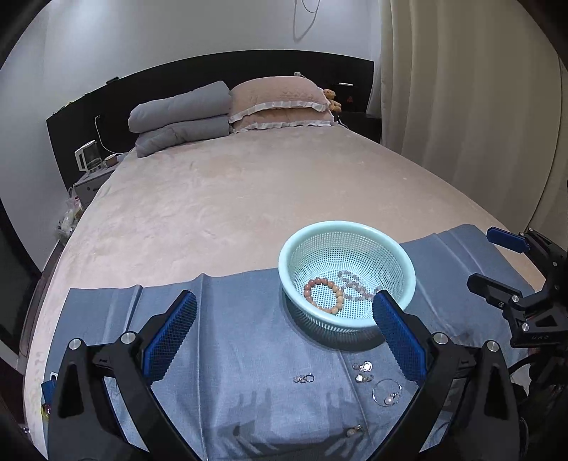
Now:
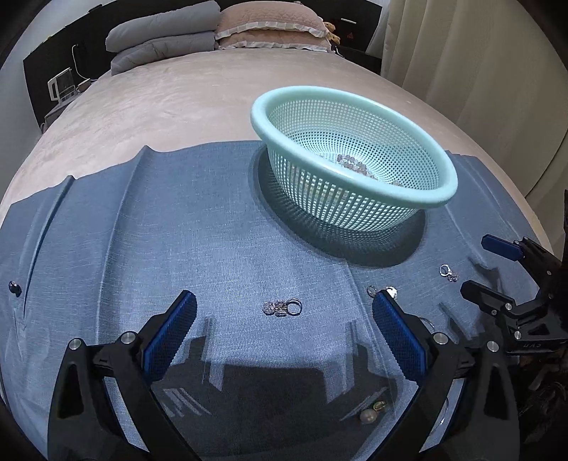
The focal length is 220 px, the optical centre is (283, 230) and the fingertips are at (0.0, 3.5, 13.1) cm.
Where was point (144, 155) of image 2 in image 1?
[204, 282]
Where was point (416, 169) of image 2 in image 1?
[392, 274]
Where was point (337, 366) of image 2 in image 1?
[334, 407]
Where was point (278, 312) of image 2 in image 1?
[301, 381]
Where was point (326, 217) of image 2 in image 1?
[327, 328]
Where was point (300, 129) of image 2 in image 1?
[311, 257]
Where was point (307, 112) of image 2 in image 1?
[315, 243]
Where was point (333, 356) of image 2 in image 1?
[332, 402]
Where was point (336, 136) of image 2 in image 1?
[338, 254]
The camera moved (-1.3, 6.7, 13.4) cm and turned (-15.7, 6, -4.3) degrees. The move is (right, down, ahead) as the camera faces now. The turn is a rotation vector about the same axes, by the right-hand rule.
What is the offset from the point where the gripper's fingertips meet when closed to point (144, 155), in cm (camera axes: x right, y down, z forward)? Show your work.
Match in image 1: (204, 282)
Lens distortion: too large to triangulate
Estimated depth ~ 20.9 cm
Right of the camera ~ -16.2 cm
Down from the camera ~ -8.8 cm
From the fingertips = (right, down, depth) - fingertips = (-16.2, -8.8, 20.9) - (0.0, 3.5, 13.1) = (-16.2, -12.3, 7.8) cm
Between the fingers? no
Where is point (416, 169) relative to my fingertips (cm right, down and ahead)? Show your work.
Match in image 1: (392, 274)
Lens distortion: too large to triangulate
Estimated depth ~ 21.7 cm
Right of the camera ~ 15.7 cm
Down from the camera ~ -7.2 cm
From the fingertips = (right, down, depth) - fingertips = (15.7, -7.2, 21.7) - (0.0, 3.5, 13.1) = (15.7, -10.7, 8.6) cm
Between the fingers? no
